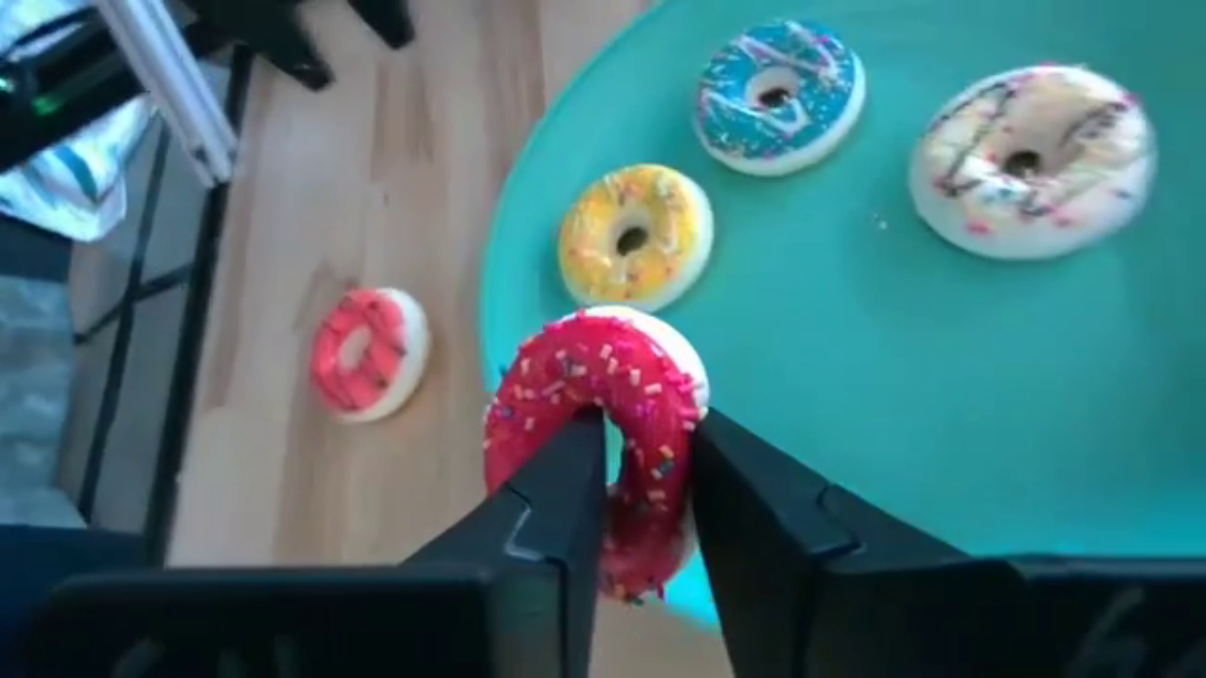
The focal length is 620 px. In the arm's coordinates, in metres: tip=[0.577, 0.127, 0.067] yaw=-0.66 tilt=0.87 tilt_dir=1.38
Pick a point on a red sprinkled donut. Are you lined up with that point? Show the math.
Red sprinkled donut: at (602, 437)
Where the gripper would land if it went straight down: (659, 444)
Gap right in the picture ≈ -0.001 m
Gap up in the picture ≈ -0.003 m
Picture right, in the arm's axes = (cos(yaw), sin(yaw)) = (cos(-0.66), sin(-0.66)) = (0.790, -0.613)
Picture up, in the arm's axes = (-sin(yaw), cos(yaw)) = (0.613, 0.790)
Move = gap right * picture right + gap up * picture up = -0.001 * (0.790, -0.613) + (-0.003) * (0.613, 0.790) = (-0.003, -0.002) m
Goal = tip + move = (0.577, 0.127) + (-0.003, -0.002) = (0.574, 0.125) m
Distance to move = sqrt((-0.003)^2 + (-0.002)^2) = 0.004 m
Lined up (within 0.02 m)? 0.004 < 0.02, so yes
